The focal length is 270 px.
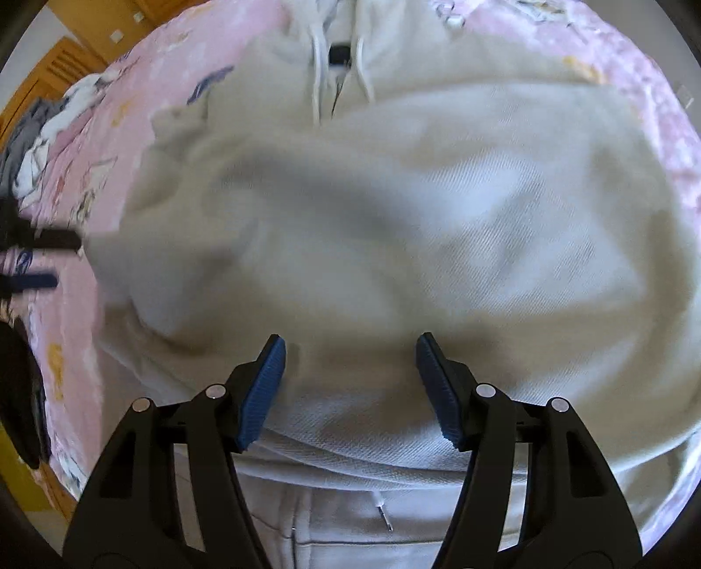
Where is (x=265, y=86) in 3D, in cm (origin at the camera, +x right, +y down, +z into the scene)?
(-8.2, -19.0, 21.1)

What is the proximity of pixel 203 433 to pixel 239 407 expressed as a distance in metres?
0.02

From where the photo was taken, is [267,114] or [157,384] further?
[267,114]

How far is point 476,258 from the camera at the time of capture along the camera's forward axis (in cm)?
12.2

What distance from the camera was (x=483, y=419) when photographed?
66 millimetres

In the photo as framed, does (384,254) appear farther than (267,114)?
No

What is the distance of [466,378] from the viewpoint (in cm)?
8.4

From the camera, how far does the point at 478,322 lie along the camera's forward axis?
116mm

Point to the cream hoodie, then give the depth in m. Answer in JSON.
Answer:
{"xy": [394, 228], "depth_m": 0.136}

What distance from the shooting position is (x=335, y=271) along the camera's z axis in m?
0.14

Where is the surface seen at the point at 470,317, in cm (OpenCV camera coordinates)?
(5.8, 1.9, 11.8)

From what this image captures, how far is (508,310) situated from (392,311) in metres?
0.06

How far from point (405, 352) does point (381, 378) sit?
0.052ft

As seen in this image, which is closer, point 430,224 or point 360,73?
point 430,224

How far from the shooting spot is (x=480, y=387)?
2.97 inches

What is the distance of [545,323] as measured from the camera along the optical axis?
0.11m

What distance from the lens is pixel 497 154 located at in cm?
12.7

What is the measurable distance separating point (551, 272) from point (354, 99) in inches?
7.42
